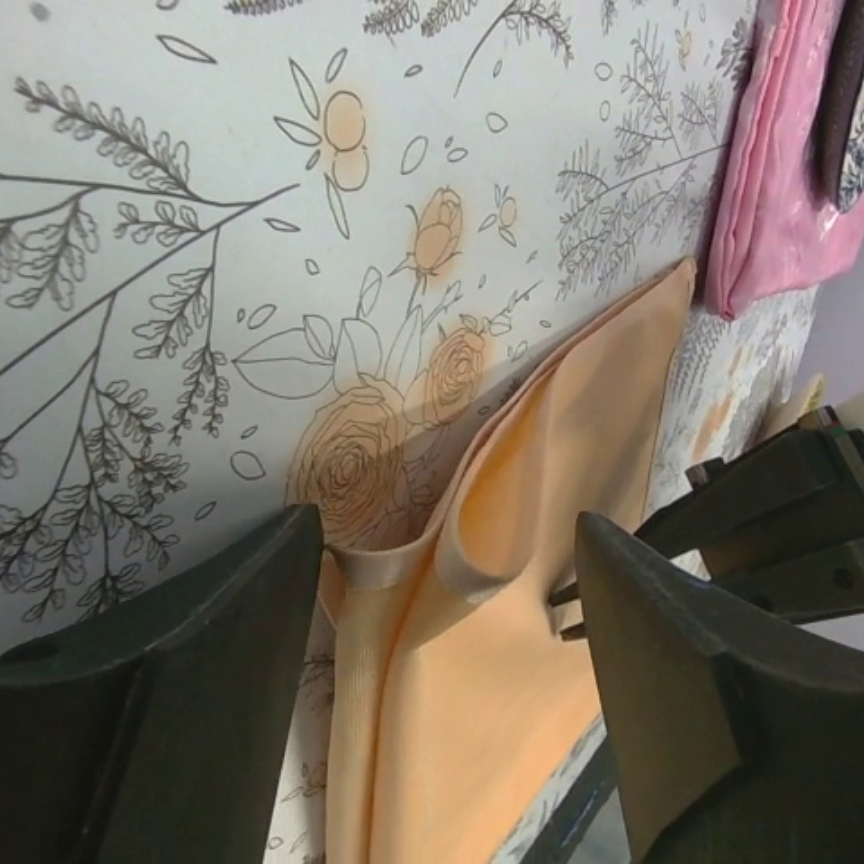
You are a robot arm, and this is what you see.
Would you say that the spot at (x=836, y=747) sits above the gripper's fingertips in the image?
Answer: No.
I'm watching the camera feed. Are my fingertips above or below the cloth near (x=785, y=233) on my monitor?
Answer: Below.
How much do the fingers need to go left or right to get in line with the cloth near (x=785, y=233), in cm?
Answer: 20.2cm right.
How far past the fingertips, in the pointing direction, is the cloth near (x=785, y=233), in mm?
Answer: 285mm.
